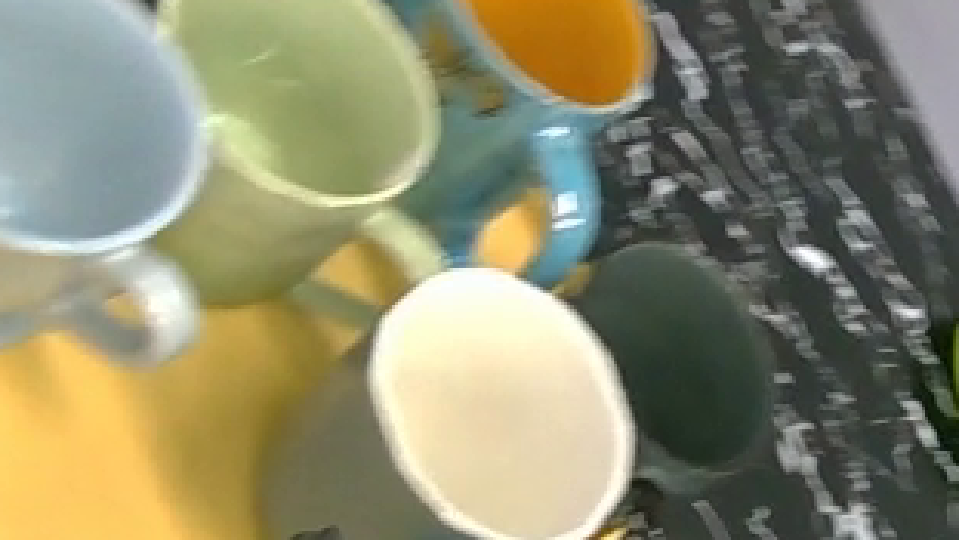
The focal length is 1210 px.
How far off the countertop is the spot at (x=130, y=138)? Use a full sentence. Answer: Relative to the countertop, the height of the spot at (x=130, y=138) is 8.0 cm.
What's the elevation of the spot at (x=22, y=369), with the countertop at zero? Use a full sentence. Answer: Relative to the countertop, the height of the spot at (x=22, y=369) is 0.0 cm.
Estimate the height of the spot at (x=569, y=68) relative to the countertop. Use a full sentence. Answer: Relative to the countertop, the height of the spot at (x=569, y=68) is 8.9 cm.
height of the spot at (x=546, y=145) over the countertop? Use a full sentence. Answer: The spot at (x=546, y=145) is 10.4 cm above the countertop.
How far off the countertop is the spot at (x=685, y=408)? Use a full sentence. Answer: The spot at (x=685, y=408) is 5.4 cm above the countertop.
